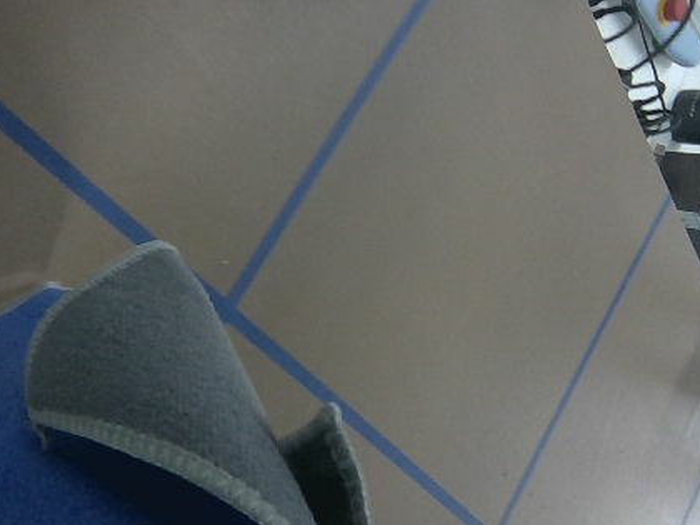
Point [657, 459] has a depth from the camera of 93.8 cm.
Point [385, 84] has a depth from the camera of 51.7 cm.
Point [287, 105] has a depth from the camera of 46.2 cm.
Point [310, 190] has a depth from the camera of 48.7 cm.
